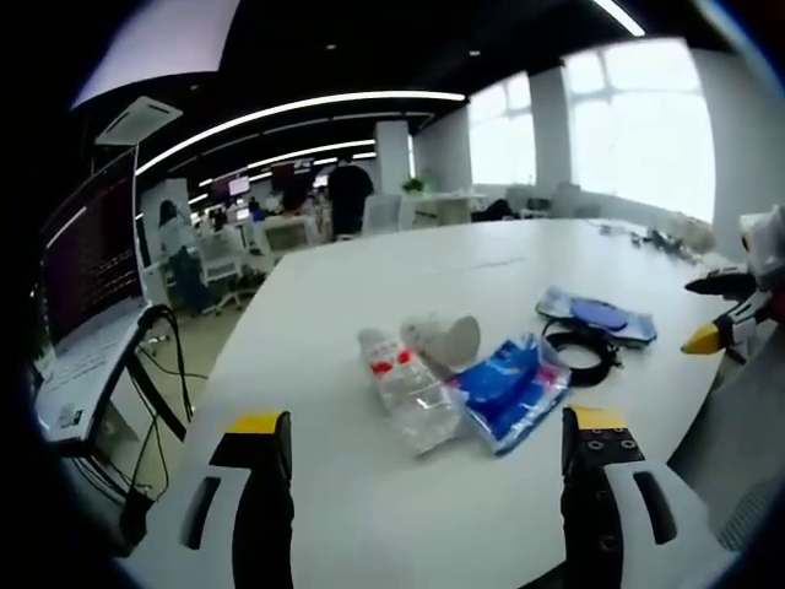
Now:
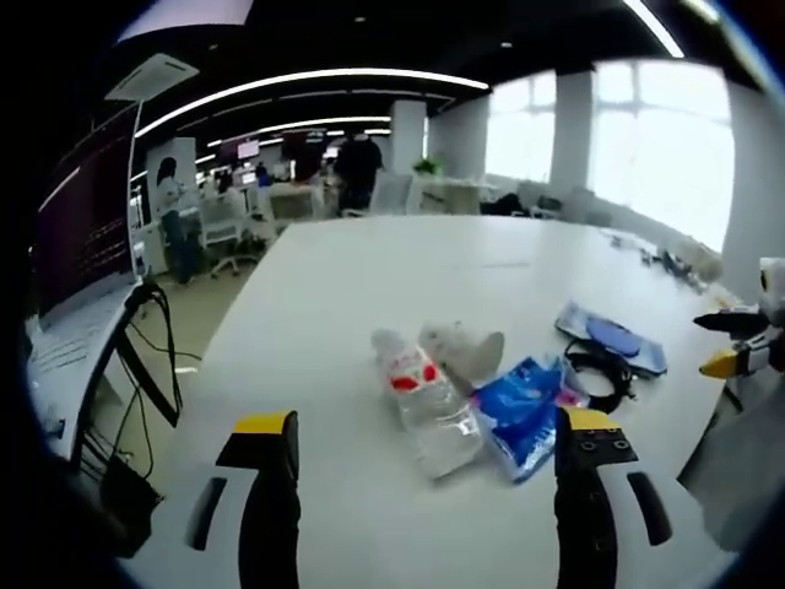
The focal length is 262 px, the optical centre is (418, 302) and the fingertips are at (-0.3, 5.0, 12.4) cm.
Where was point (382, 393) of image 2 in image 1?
[369, 385]
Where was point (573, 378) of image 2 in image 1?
[553, 354]
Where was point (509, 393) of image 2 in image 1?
[489, 374]
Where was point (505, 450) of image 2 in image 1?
[483, 424]
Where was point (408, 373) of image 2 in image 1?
[385, 359]
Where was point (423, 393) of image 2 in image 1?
[399, 375]
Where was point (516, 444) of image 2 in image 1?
[497, 419]
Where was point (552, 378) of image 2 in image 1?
[529, 355]
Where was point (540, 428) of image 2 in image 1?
[519, 404]
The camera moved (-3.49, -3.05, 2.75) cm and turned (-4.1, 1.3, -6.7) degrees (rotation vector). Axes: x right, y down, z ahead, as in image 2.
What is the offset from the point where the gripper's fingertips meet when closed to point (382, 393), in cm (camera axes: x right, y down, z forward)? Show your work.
Match in image 1: (369, 385)
Lens distortion: small
Corrected for the turn = (369, 385) rotated by (4.1, -1.3, 6.7) degrees = (356, 359)
Shift in y = 359 - 393 = -34 px
Pixels from centre = 359 - 302 = 57 px
Depth = (focal length × move down - pixels from centre × move ahead) / shift = (262 × (-3.05) - 57 × 2.75) / (-34) = (-799.1 - 156.75) / (-34) = -955.85 / (-34) = 28.1 cm
Right of the camera ≈ -4.1 cm
Down from the camera ≈ 10.2 cm
From the fingertips = (right, down, depth) - fingertips = (-4.1, 10.2, 28.1) - (-0.3, 5.0, 12.4) = (-3.8, 5.2, 15.7) cm
Would closing now pinch that exact spot? no
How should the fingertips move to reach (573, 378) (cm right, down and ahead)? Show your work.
Match in image 1: (553, 354)
Lens distortion: too large to triangulate
Depth by eye ≈ 25.3 cm
Right of the camera ≈ 17.8 cm
Down from the camera ≈ 8.7 cm
From the fingertips = (right, down, depth) - fingertips = (17.8, 8.7, 25.3) - (-0.3, 5.0, 12.4) = (18.1, 3.7, 12.9) cm
Would closing now pinch that exact spot? no
